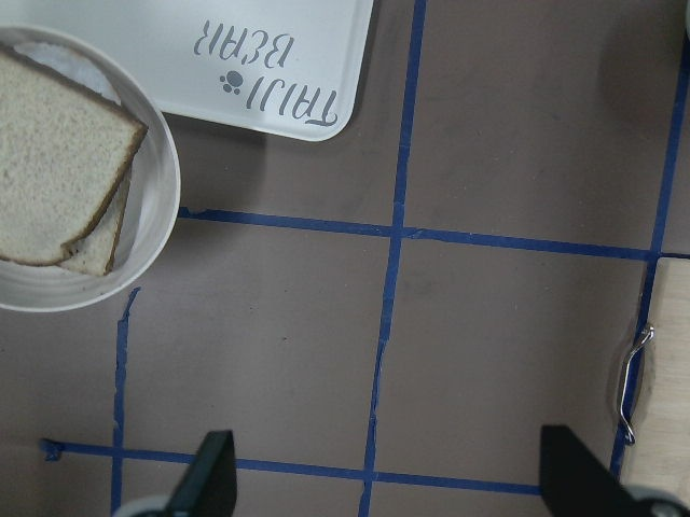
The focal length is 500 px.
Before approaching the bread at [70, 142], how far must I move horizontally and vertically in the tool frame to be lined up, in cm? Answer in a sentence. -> To center the bread at [70, 142] on the tool axis, the gripper moves 18.5 cm left and 11.2 cm up.
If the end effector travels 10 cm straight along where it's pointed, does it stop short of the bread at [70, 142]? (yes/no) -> yes
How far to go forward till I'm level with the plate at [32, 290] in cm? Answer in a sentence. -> Measured along the approach axis, the fingertips are short of the plate at [32, 290] by 21.1 cm.
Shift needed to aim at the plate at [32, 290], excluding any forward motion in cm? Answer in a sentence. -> Aiming the tool tip at the plate at [32, 290] without moving forward requires 24.5 cm left and 1.1 cm up.
